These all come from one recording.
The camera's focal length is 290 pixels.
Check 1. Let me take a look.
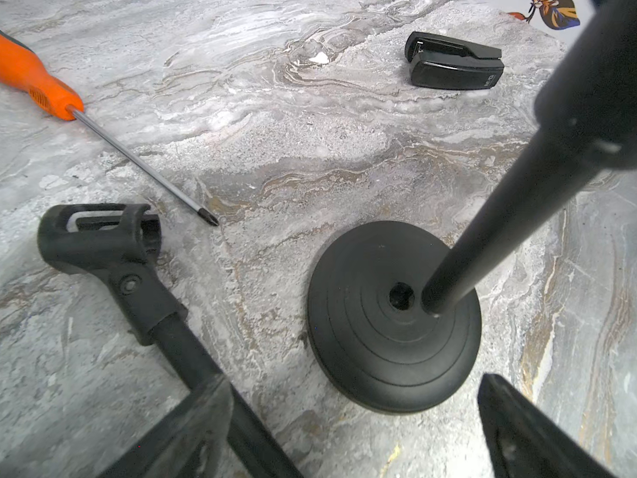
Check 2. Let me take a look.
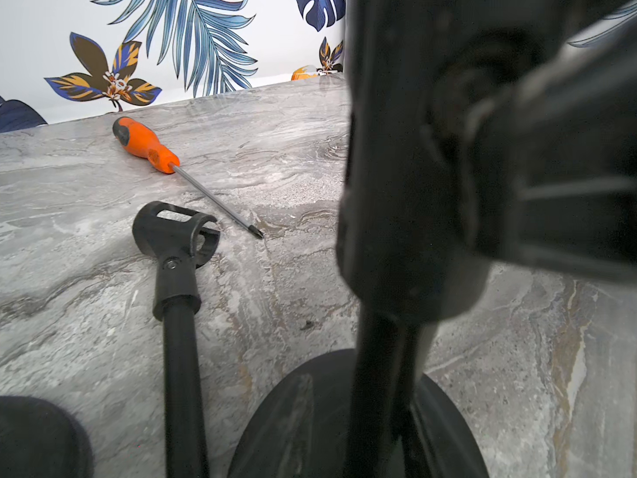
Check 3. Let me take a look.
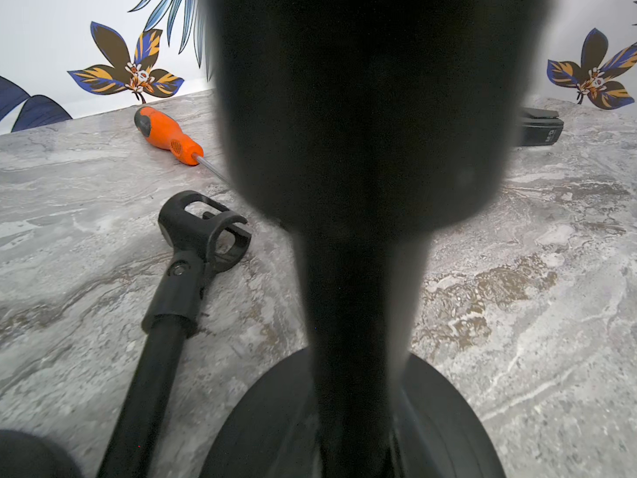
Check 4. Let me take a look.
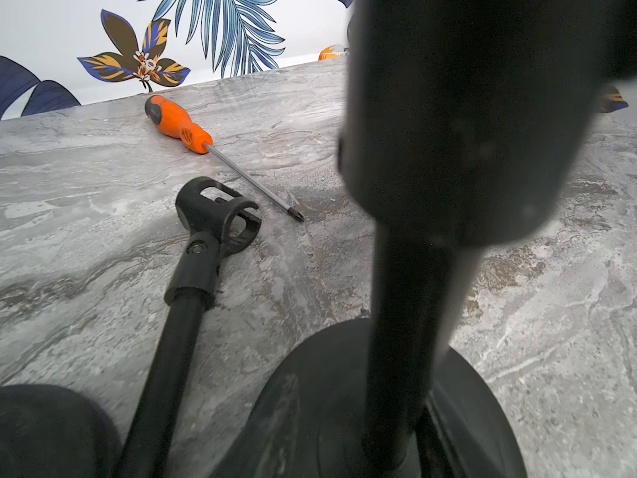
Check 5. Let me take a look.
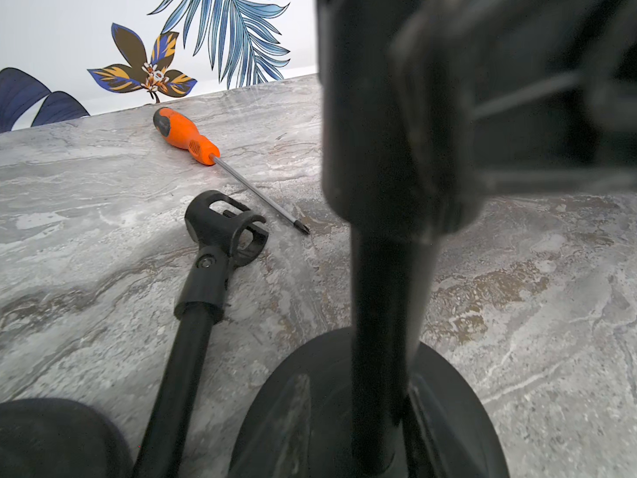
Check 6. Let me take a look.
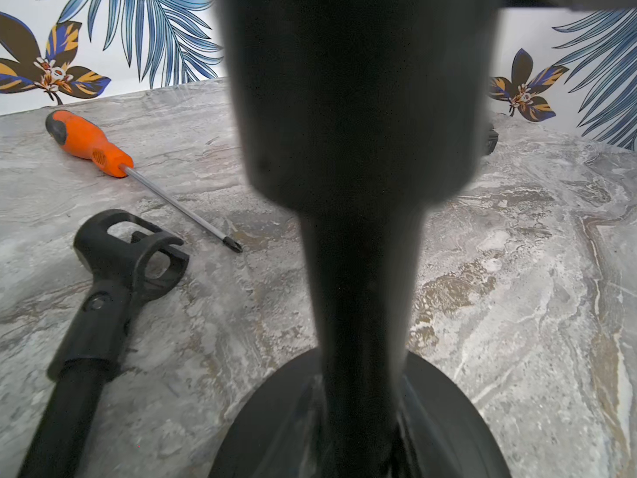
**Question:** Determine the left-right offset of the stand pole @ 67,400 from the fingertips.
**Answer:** Left: 4.5 in

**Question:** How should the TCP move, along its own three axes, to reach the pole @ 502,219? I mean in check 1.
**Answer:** Right: 1.6 in, up: 2.1 in, forward: 0.4 in

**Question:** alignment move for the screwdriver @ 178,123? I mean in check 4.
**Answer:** Left: 7.2 in, up: 1.6 in

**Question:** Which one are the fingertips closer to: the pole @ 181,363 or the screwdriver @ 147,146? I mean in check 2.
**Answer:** The pole

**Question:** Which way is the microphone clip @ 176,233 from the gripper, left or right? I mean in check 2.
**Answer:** Left

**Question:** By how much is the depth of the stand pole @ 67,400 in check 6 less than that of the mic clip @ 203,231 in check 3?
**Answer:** 2.2 in

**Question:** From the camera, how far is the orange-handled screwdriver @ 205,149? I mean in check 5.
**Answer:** 11.6 in

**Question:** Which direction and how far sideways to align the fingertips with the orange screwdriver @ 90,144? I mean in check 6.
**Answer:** Left: 9.2 in

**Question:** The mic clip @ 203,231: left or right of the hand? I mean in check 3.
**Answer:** Left

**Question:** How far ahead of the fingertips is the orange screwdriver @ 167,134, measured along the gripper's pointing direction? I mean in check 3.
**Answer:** 9.2 in

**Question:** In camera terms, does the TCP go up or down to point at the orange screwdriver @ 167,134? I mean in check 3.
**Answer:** Up

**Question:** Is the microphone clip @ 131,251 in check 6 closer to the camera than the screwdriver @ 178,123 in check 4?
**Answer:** Yes

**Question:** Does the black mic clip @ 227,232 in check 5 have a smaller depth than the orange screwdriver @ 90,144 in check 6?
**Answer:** Yes

